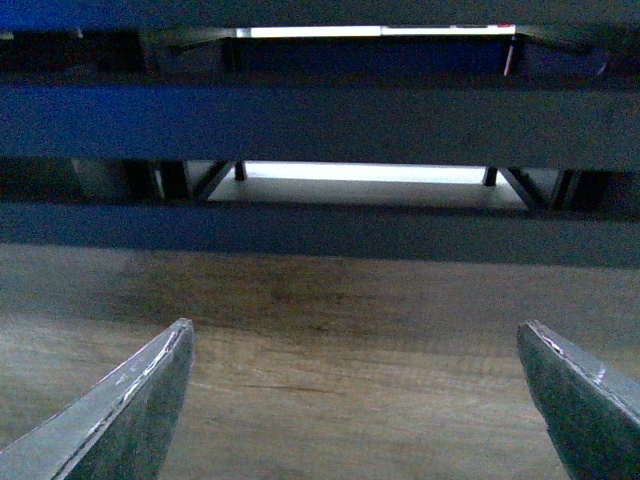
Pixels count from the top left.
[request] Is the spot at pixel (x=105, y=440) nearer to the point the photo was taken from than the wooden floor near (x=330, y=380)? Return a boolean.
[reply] True
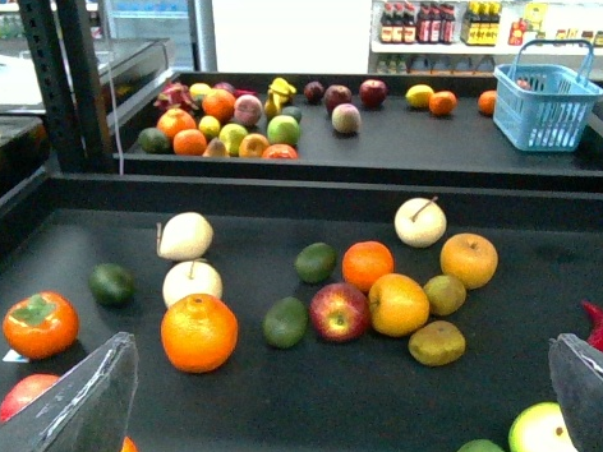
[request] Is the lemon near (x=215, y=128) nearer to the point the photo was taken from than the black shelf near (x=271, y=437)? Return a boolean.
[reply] False
